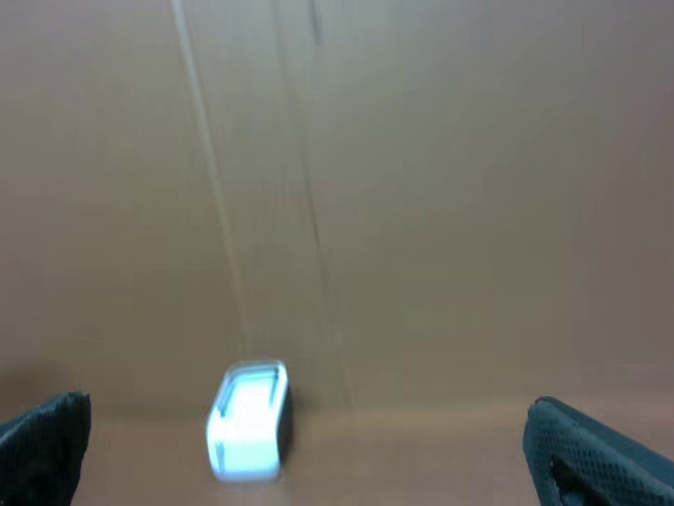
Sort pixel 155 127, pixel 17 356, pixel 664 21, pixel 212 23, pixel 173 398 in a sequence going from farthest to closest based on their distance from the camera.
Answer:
pixel 17 356, pixel 173 398, pixel 155 127, pixel 212 23, pixel 664 21

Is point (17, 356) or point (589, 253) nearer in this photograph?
point (589, 253)

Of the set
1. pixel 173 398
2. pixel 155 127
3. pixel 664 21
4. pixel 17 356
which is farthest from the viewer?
pixel 17 356

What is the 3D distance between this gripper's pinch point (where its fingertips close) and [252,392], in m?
0.522

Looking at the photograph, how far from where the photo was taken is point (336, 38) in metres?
0.595

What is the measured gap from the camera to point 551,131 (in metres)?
0.558

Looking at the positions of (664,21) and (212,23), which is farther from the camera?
(212,23)

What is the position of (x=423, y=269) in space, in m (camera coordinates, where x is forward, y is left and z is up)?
(0.617, -0.114, -0.021)

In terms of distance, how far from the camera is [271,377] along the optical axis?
60.1cm

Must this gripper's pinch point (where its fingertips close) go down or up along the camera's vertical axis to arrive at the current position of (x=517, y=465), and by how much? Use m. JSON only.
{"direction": "down", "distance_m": 0.184}

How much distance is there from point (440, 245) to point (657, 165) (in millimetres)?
258

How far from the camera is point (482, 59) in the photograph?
561 millimetres

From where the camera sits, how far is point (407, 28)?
1.884 feet

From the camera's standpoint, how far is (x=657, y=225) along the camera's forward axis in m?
0.550

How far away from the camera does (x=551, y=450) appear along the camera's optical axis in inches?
3.45

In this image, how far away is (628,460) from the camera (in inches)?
2.70

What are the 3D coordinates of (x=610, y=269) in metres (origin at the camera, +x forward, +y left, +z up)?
(0.568, -0.329, -0.019)

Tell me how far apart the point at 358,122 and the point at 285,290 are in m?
0.257

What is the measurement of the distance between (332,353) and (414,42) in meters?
0.432

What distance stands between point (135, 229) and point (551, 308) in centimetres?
61.3

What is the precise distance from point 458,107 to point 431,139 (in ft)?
0.163

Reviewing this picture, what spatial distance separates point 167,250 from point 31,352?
0.367 metres

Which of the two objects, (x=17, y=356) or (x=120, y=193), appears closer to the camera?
(x=120, y=193)

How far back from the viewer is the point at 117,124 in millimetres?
688

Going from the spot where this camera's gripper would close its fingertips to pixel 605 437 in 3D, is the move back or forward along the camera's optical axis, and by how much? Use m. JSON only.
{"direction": "back", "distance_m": 0.020}

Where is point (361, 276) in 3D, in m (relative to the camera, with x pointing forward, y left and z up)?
(0.638, -0.033, -0.032)

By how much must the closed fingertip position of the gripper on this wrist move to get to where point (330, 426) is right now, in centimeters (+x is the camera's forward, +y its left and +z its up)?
(52.7, 0.3, -20.2)
